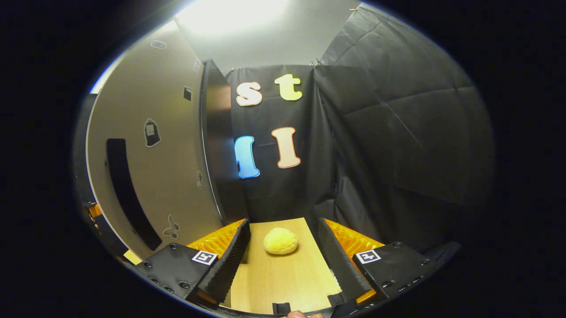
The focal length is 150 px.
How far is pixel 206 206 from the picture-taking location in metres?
0.292

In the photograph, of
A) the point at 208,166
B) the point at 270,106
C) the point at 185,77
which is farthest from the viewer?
the point at 270,106

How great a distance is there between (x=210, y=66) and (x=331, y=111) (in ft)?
2.096

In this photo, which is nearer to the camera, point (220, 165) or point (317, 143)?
point (220, 165)

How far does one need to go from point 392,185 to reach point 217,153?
0.609 metres

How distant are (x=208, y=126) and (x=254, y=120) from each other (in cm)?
48.1

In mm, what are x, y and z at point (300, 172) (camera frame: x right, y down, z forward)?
(98, 67, 813)

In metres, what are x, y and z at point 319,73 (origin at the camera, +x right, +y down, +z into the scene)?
(0.230, -0.652, 0.717)

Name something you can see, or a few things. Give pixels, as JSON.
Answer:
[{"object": "table", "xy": [283, 278]}, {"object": "open cabinet door", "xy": [151, 155]}]

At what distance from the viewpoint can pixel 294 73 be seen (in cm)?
80.0

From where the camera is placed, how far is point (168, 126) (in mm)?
186

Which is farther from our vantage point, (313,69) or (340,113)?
(313,69)

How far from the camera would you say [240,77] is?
0.773m

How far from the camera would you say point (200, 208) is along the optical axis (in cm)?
26.2

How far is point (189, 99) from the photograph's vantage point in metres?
0.251

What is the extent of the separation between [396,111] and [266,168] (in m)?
0.701

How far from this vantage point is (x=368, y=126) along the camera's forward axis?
467 millimetres

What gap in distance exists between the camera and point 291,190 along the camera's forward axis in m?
0.812
